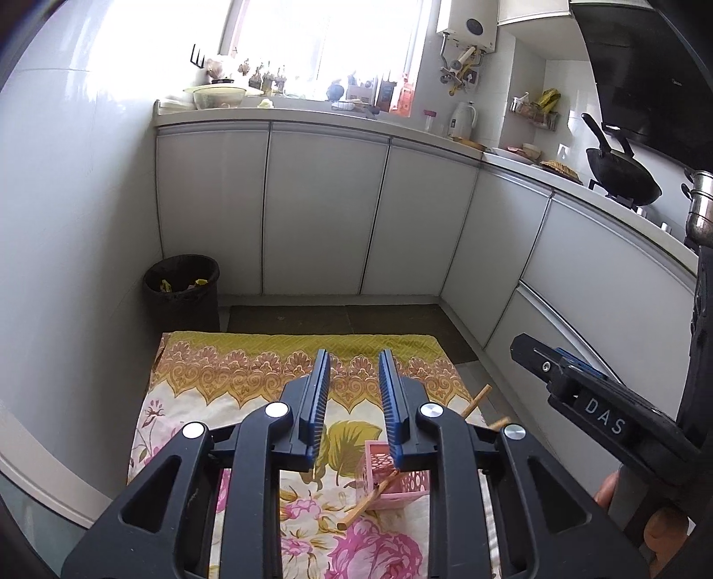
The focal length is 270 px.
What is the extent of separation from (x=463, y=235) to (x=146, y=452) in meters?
1.238

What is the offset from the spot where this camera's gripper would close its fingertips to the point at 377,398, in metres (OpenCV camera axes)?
(0.037, 0.157, 0.336)

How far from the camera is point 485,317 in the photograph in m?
0.979

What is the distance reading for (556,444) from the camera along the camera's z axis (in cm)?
58.2

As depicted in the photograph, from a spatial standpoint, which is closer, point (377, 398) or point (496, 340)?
point (377, 398)

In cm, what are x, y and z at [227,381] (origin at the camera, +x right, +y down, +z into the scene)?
(-22.4, 15.6, 42.3)

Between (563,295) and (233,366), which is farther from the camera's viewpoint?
(563,295)

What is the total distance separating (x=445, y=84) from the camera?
1.180 m

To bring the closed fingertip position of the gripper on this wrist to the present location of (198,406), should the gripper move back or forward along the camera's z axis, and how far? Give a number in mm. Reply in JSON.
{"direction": "forward", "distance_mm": 235}

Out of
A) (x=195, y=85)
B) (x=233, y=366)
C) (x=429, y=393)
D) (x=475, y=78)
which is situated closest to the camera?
(x=233, y=366)

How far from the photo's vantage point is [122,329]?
0.536m

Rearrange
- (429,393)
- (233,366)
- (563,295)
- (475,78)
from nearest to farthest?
(233,366)
(429,393)
(563,295)
(475,78)

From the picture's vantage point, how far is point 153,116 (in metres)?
0.547

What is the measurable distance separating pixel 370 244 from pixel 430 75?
1092 mm

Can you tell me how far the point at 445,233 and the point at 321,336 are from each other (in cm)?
77.5

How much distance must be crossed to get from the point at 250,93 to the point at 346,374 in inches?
43.85

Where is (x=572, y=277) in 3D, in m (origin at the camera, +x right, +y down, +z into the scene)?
(0.610, -0.039, 0.602)

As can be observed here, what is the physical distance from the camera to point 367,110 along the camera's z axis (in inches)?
43.09

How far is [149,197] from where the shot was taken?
67.1 cm

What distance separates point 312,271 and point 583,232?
0.941 meters

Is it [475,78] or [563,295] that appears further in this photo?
[475,78]

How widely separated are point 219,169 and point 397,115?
39.32 inches

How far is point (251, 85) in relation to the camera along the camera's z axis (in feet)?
3.325

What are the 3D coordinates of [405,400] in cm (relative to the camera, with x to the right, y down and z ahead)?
(1.5, 3.4, 7.9)

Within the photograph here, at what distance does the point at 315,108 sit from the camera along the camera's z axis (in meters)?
1.141

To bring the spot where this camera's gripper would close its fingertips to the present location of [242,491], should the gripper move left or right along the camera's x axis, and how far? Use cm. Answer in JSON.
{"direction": "left", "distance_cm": 2.6}

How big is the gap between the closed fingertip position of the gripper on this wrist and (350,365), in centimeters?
40.5
